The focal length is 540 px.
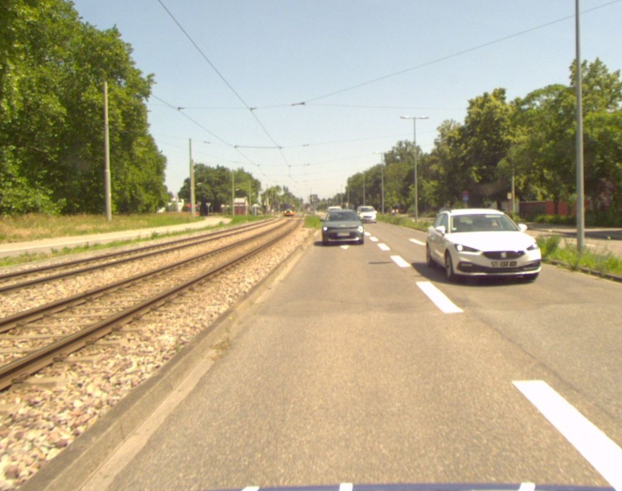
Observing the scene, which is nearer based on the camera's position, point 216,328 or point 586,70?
point 216,328

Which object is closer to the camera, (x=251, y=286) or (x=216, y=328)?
(x=216, y=328)

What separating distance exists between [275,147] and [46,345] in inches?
1227

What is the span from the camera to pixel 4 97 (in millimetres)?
23224

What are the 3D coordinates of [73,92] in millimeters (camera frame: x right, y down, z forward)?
(-18245, -11966, 42569)

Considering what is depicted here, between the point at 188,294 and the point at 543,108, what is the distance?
39586 millimetres

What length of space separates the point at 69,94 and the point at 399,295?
134ft

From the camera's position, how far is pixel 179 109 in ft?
73.7

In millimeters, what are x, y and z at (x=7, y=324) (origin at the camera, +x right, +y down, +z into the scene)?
(-4281, 1104, 8044)

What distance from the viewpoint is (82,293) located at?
35.3 ft

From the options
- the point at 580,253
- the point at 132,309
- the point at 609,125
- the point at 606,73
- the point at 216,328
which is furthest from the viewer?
the point at 606,73

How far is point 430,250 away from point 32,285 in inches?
359

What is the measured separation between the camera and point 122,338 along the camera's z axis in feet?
22.2

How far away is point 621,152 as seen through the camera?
122 feet

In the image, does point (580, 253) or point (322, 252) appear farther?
point (322, 252)

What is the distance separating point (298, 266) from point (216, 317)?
24.7 feet

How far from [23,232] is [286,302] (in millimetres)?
19747

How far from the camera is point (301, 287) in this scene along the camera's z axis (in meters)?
11.6

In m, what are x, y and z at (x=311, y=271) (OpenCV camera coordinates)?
(0.05, 0.67, 14.52)

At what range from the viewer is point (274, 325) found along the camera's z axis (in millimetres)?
7885

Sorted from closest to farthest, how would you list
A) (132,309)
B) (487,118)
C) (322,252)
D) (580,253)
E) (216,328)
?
(216,328) → (132,309) → (580,253) → (322,252) → (487,118)

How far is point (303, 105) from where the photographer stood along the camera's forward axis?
72.3 feet

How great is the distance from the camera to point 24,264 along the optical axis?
49.2ft
